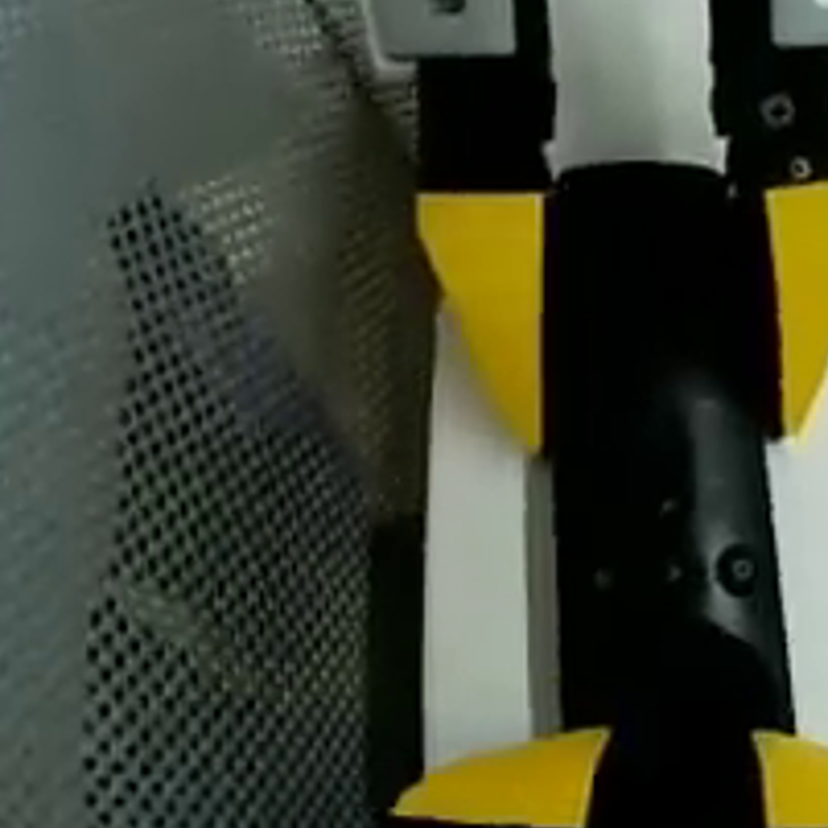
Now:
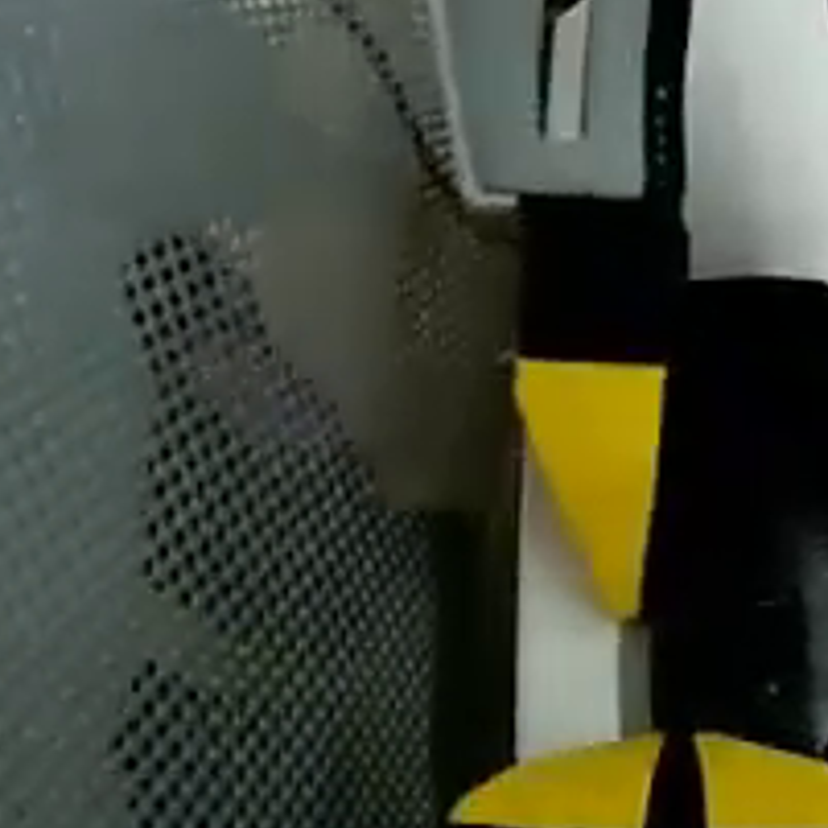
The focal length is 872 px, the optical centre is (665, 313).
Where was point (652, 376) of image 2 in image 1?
[532, 201]
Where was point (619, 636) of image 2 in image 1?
[525, 471]
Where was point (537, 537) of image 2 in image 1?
[446, 386]
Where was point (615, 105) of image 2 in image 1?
out of view
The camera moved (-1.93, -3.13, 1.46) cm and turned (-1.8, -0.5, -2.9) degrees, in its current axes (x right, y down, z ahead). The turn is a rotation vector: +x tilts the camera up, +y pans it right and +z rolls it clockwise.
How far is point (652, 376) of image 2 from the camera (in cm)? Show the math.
Match in image 1: (532, 201)
Lens distortion: small
Corrected for the turn = (532, 201) rotated by (1.8, 0.5, 2.9) degrees = (546, 167)
Parallax in y = 167 - 376 = -209 px
Pixels from centre = 167 - 313 = -146 px
Depth = (focal length × move down - pixels from centre × move ahead) / parallax = (872 × (-3.13) - (-146) × 1.46) / (-209) = (-2729.36 - (-213.16)) / (-209) = -2516.2 / (-209) = 12.0 cm
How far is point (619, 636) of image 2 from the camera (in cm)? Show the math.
Match in image 1: (525, 471)
Lens distortion: too large to triangulate
Depth ≈ 14.0 cm
